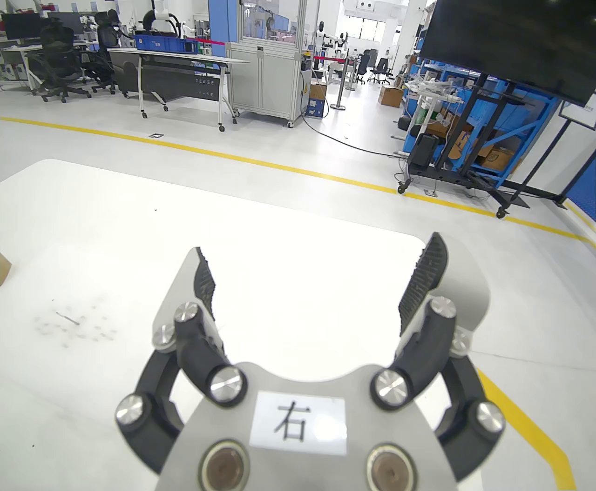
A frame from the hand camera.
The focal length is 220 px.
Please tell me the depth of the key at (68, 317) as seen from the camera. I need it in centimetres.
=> 27.0 centimetres.
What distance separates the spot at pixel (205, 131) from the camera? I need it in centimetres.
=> 262.5 centimetres.
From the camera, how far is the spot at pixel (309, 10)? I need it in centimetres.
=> 252.9 centimetres.
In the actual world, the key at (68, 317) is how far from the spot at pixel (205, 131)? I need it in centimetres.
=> 284.9 centimetres.
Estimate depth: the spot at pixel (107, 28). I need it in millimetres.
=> 2809 millimetres.
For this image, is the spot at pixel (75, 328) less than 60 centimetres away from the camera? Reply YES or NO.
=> YES.
